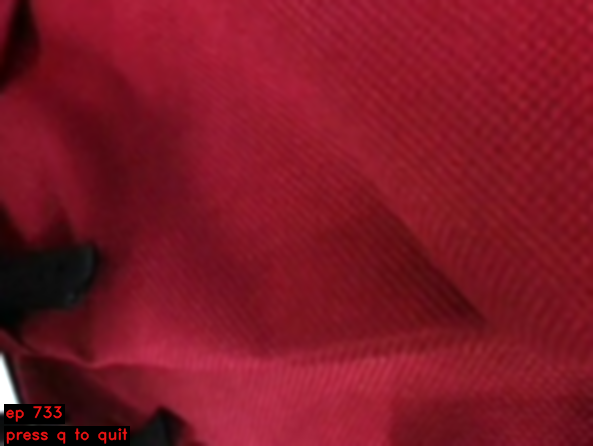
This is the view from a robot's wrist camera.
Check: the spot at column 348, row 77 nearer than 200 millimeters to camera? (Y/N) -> Y
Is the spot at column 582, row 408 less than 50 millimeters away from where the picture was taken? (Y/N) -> N
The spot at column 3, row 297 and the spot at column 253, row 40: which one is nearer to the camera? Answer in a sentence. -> The spot at column 253, row 40 is nearer the lens.
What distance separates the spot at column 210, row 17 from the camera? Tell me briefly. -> 114 millimeters, roughly.
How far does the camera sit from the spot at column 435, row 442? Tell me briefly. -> Looks like 110 millimeters.
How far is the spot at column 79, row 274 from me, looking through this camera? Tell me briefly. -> 135 millimeters.
